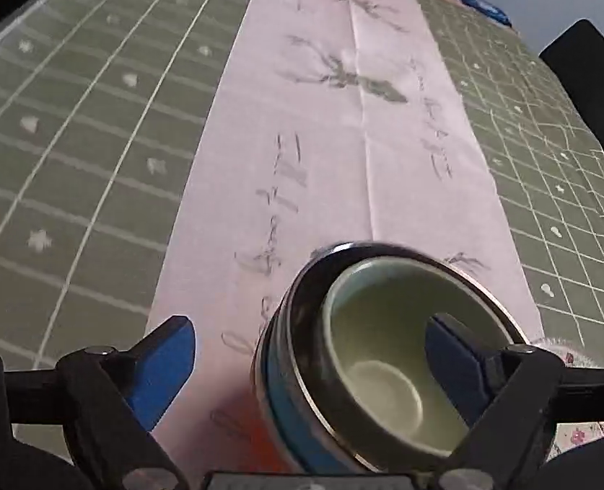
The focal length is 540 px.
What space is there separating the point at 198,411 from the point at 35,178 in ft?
0.598

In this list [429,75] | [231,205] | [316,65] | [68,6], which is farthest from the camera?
[429,75]

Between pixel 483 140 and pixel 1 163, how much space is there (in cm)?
52.0

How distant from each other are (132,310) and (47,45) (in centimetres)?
27.7

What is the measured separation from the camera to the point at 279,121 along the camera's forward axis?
18.46 inches

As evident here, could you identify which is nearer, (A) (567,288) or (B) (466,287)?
(B) (466,287)

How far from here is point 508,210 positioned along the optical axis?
0.527 m

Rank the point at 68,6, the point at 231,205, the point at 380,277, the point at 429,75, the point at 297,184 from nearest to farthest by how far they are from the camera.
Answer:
the point at 380,277 → the point at 231,205 → the point at 297,184 → the point at 68,6 → the point at 429,75

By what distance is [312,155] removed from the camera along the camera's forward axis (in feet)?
1.485

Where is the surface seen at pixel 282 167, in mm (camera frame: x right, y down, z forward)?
(-16, -62, 426)

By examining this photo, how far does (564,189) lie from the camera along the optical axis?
620 mm

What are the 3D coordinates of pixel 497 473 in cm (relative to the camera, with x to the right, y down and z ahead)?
(2.6, 3.1, 6.4)

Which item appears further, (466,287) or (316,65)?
(316,65)

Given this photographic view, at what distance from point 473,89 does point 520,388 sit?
0.714 meters

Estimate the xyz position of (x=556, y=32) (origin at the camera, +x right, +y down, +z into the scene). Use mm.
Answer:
(659, -540, 1204)

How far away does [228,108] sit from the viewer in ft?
1.483

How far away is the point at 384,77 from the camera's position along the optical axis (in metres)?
0.619

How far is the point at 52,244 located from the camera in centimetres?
29.2

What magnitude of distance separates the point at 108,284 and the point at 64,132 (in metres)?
0.135

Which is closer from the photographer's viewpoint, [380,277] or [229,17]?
[380,277]

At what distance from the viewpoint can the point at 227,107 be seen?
1.483ft

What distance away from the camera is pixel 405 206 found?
0.457m

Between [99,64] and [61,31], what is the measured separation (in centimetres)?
6.5
